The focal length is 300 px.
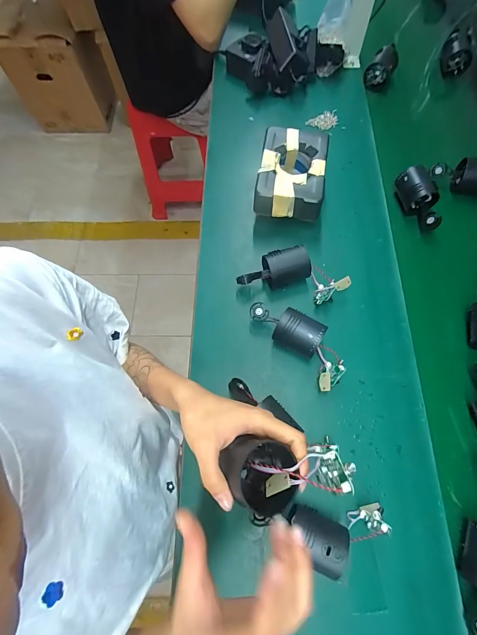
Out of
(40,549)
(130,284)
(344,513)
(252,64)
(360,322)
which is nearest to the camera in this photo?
(40,549)

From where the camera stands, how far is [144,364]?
0.39m

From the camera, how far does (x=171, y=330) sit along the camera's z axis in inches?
51.10

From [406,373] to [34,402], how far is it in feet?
1.50

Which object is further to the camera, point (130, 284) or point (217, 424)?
point (130, 284)

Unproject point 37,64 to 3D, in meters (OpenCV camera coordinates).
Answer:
(-1.025, -1.293, 1.637)

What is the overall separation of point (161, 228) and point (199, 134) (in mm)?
513

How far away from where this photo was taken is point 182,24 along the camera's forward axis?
754 millimetres

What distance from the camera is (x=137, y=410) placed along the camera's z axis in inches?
12.23

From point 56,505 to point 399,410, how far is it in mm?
416

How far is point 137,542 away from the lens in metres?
0.27

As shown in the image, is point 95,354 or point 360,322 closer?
point 95,354

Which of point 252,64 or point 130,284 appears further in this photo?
point 130,284

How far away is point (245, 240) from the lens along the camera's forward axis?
1.794 ft

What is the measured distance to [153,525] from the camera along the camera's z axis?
0.997ft

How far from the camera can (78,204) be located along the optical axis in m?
1.77

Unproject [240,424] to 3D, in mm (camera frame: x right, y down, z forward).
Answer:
(2, 94, 258)

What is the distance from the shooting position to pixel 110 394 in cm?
28.3

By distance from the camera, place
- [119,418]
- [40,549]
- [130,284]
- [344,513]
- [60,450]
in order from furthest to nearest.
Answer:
[130,284], [344,513], [119,418], [60,450], [40,549]

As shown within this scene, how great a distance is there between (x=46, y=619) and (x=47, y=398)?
14.2 cm

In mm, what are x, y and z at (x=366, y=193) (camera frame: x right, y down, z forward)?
(258, -249, 604)

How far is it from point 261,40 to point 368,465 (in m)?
0.88

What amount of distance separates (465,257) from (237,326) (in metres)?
0.46
